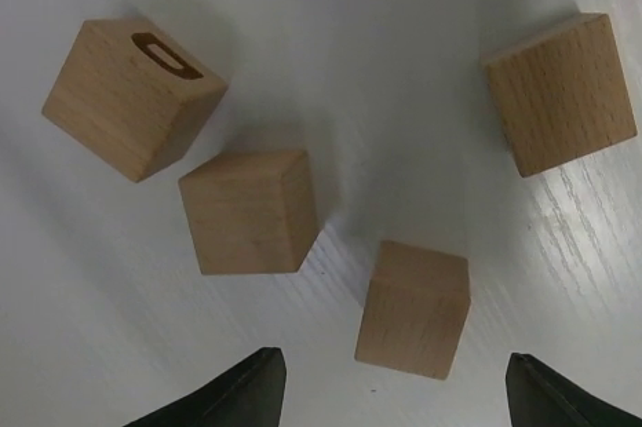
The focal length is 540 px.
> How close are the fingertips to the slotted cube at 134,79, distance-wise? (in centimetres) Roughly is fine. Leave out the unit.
10
